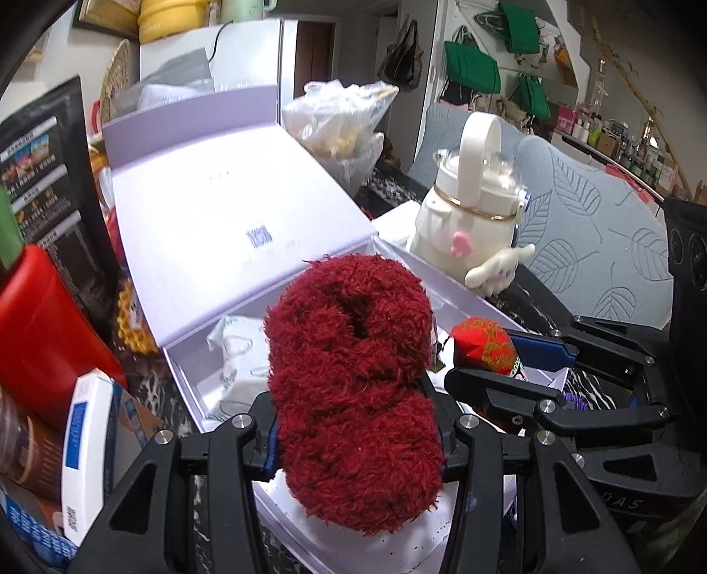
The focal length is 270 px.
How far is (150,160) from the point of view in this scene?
0.203 metres

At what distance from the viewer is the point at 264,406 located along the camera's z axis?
86 mm

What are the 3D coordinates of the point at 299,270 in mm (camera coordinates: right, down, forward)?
(-42, -23, 215)

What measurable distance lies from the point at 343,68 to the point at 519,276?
139.16 inches

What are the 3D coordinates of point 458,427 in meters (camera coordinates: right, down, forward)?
(0.033, 0.040, 0.074)

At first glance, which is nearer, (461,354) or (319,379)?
(319,379)

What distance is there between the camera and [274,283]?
0.663 ft

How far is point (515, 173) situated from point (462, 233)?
0.083 meters

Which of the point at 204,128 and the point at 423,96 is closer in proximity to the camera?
the point at 204,128

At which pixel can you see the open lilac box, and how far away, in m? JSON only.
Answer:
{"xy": [248, 212], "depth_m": 0.219}

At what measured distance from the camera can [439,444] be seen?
7.1cm

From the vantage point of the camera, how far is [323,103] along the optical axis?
0.294 metres

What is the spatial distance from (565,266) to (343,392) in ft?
1.621

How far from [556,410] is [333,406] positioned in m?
0.082

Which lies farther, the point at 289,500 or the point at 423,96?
the point at 423,96

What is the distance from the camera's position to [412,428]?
2.89 inches

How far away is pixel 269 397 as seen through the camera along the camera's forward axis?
8.9 cm

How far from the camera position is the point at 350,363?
0.083m
